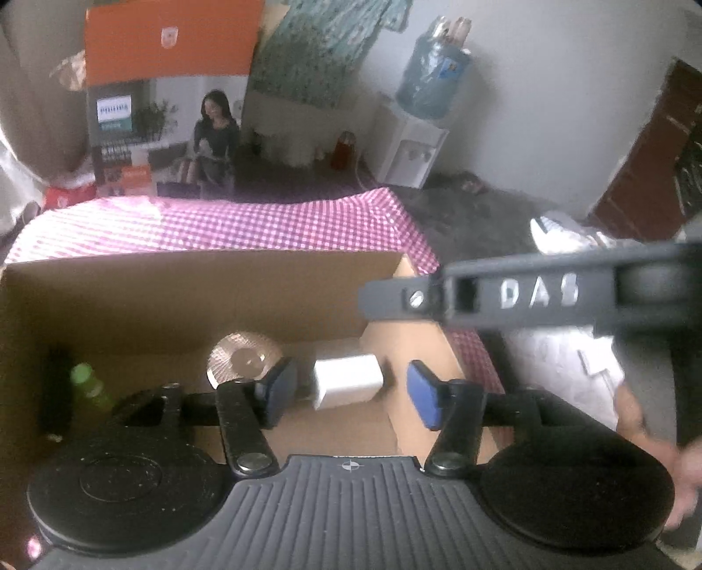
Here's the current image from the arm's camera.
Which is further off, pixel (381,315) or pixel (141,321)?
pixel (141,321)

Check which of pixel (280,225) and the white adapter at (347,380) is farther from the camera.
pixel (280,225)

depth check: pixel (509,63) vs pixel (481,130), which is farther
pixel (481,130)

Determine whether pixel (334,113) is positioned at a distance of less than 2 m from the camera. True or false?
true

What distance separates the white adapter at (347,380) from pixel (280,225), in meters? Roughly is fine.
0.22 m

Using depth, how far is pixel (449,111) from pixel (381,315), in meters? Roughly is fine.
1.53 m

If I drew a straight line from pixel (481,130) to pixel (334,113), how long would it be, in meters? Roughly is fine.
0.85 m

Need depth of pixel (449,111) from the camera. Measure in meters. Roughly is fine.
1.34 m

